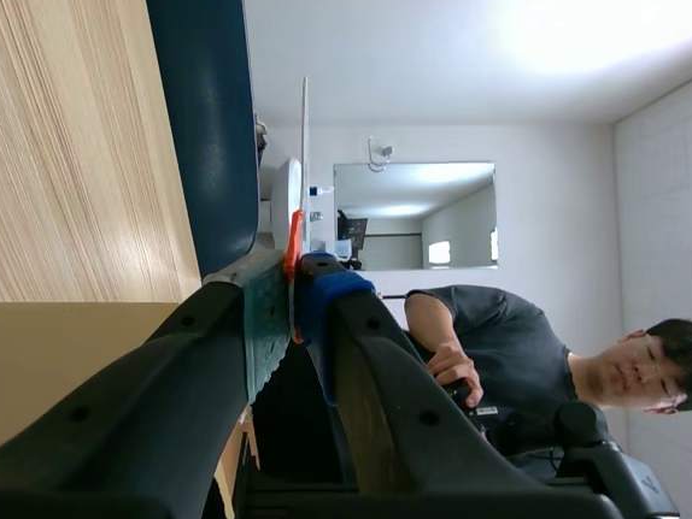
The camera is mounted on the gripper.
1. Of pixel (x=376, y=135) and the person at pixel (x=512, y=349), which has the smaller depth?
The person at pixel (x=512, y=349) is nearer the lens.
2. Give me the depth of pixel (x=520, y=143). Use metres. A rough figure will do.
About 2.69 metres from the camera.
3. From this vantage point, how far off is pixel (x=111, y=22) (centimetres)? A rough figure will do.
About 36 centimetres.
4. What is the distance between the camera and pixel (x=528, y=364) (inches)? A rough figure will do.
42 inches, roughly.
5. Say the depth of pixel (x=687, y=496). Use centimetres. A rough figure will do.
Approximately 224 centimetres.
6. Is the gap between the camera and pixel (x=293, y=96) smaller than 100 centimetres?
No
